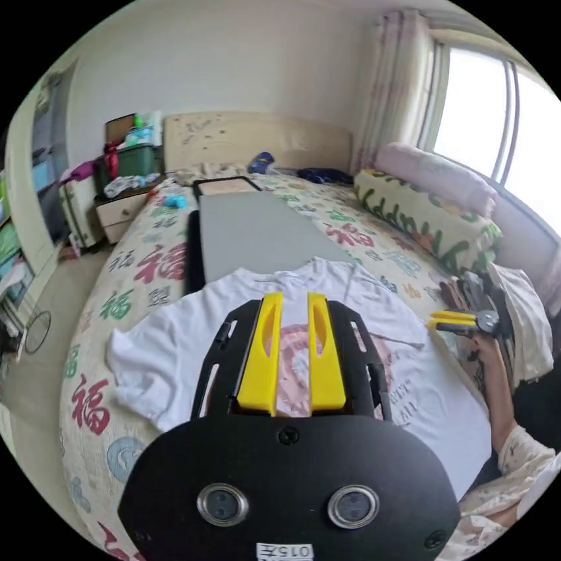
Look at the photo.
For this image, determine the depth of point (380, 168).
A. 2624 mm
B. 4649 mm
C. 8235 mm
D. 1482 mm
D
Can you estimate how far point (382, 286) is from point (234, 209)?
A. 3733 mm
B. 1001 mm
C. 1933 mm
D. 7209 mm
B
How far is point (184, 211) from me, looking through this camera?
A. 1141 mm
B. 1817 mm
A
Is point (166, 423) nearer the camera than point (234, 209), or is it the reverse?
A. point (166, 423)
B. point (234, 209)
A
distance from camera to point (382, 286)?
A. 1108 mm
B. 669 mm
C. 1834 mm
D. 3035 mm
B
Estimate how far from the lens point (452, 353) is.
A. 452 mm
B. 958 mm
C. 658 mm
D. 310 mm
A
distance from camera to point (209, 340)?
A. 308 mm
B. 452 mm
B
